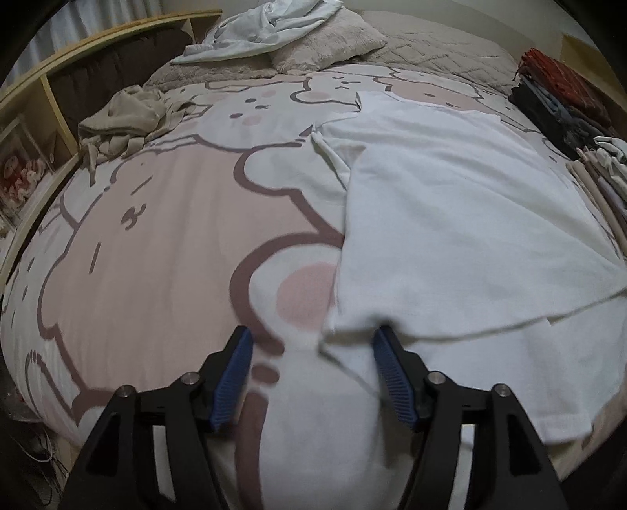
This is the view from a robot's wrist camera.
(1) Depth to the white T-shirt located at (451, 219), please.
Solution: 16.2 cm.
(2) delta depth the point at (316, 198) vs the point at (297, 328)?
Solution: 6.9 cm.
(3) Depth estimate for the point at (233, 129), please.
Solution: 29.6 cm.
(4) The point at (511, 296): more than 7.1 cm from the lens or not?
Solution: Yes.
(5) Tell me the distance from the viewpoint to the point at (430, 342).
Solution: 10.9 cm.
(6) Which one is deeper in the image, the point at (161, 301) or the point at (255, 231)?
Solution: The point at (255, 231).
